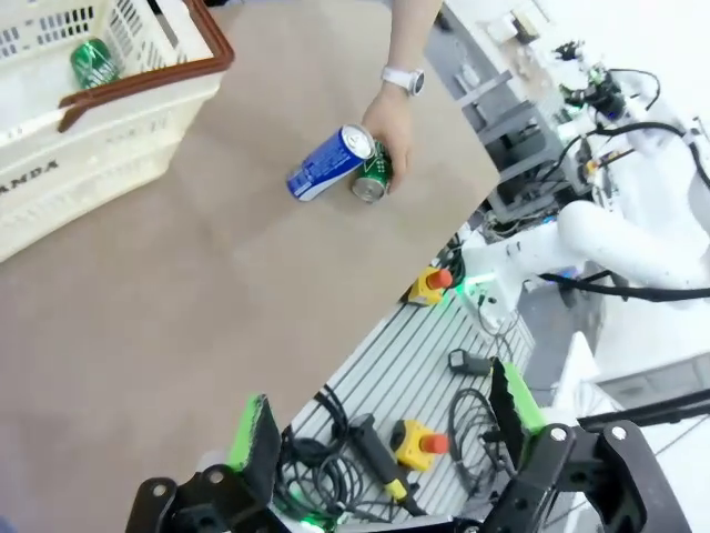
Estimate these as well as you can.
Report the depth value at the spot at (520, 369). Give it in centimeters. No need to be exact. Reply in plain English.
The depth is 107 centimeters.
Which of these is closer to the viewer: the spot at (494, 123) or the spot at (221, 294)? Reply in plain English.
the spot at (221, 294)
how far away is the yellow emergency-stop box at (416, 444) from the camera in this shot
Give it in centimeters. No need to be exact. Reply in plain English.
It's 68 centimeters away.
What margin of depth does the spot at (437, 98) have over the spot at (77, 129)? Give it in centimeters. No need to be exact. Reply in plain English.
Roughly 71 centimeters farther from the camera.
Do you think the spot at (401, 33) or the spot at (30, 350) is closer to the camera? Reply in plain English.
The spot at (30, 350) is in front.
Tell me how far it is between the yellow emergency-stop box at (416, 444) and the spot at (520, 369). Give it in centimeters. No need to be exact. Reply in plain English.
I get 53 centimeters.
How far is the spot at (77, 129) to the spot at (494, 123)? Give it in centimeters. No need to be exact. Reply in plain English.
I get 271 centimeters.
